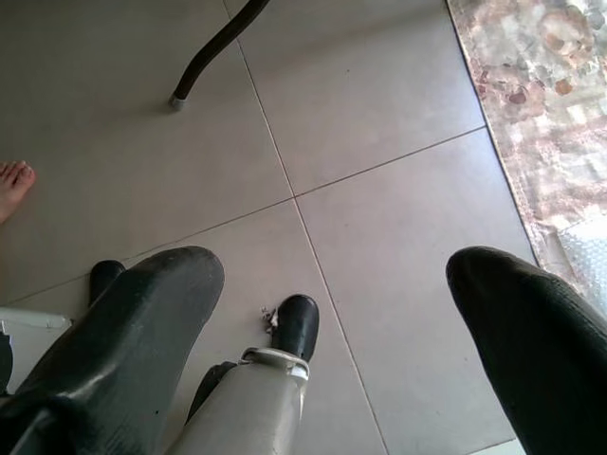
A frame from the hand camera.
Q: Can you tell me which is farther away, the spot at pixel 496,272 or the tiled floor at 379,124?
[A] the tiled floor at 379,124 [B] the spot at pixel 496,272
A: A
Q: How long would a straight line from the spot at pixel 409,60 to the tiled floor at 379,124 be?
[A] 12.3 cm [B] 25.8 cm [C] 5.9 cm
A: A
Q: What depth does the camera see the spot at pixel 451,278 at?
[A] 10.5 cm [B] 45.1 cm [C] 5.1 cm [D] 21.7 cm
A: A
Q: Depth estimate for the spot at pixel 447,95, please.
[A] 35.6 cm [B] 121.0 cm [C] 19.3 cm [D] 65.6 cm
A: D
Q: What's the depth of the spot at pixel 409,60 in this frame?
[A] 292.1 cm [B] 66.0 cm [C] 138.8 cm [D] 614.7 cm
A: B
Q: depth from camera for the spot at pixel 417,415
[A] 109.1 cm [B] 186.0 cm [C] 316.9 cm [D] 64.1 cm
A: D
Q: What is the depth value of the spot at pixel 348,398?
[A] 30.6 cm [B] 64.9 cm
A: B
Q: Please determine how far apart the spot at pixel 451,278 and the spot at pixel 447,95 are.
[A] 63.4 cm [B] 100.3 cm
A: A
